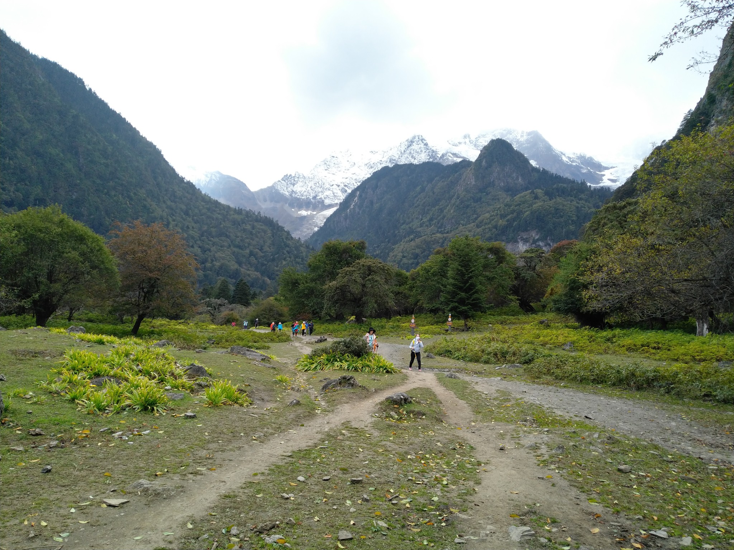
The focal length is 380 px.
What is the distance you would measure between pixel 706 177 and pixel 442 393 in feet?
33.3

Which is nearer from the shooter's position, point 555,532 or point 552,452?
point 555,532

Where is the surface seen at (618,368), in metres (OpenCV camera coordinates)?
(10.45, 3.89, 15.70)

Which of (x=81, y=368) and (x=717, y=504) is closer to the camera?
(x=717, y=504)

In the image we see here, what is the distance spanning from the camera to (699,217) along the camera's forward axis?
10.5m

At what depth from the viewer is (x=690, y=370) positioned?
14867 millimetres

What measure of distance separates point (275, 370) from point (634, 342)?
20799mm

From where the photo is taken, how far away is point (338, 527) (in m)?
4.76

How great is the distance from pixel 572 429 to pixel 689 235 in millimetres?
7247

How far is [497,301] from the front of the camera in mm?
57219

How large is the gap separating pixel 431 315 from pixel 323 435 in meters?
42.0

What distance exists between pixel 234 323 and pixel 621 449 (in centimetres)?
6122

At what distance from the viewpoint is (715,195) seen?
32.9 feet

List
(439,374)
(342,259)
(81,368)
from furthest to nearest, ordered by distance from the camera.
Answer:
(342,259), (439,374), (81,368)

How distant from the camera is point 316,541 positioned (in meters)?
4.41

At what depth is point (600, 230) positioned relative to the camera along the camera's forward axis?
4397cm

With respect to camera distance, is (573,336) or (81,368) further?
(573,336)

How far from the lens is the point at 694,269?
35.0 feet

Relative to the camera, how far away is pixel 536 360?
20.1 meters

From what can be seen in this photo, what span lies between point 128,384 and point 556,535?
31.2ft

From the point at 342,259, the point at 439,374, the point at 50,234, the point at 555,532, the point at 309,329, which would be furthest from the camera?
the point at 342,259

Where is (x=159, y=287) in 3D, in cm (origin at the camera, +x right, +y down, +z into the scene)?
(-1599, 98, 2917)

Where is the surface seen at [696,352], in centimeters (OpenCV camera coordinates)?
(1626, 385, 1866)
